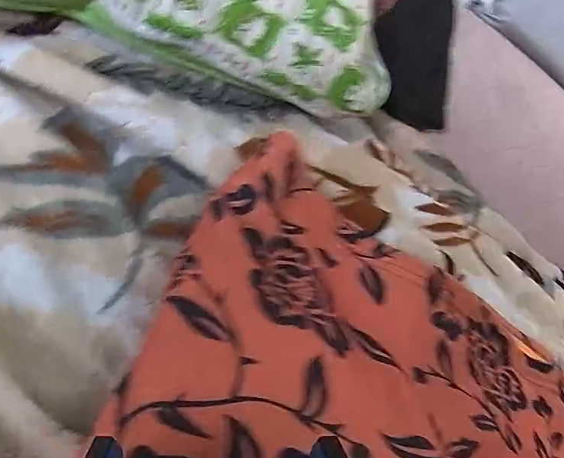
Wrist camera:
Question: the depth at the spot at pixel (171, 132)? Use a full sentence.
Answer: The estimated depth of the spot at pixel (171, 132) from the camera is 282 millimetres.

Question: how far behind the spot at pixel (17, 279), depth-wise, is the spot at pixel (316, 14)? Use a full sentence.
Answer: The spot at pixel (316, 14) is farther from the camera than the spot at pixel (17, 279) by 143 millimetres.

Question: Which one is farther, camera-wise: the spot at pixel (144, 456) or the spot at pixel (185, 96)? Use a full sentence.
Answer: Of the spot at pixel (144, 456) and the spot at pixel (185, 96), the one sitting further away is the spot at pixel (185, 96).

Question: Depth difference? the spot at pixel (83, 199) vs. the spot at pixel (192, 350). Use a full sentence.
Answer: In this image, the spot at pixel (83, 199) is behind the spot at pixel (192, 350) by roughly 63 millimetres.

Question: Estimate how far the spot at pixel (192, 350) lies from the spot at pixel (316, 14) in the physical scene. Use a full sentence.
Answer: Taking depth into account, the spot at pixel (316, 14) and the spot at pixel (192, 350) are 264 millimetres apart.

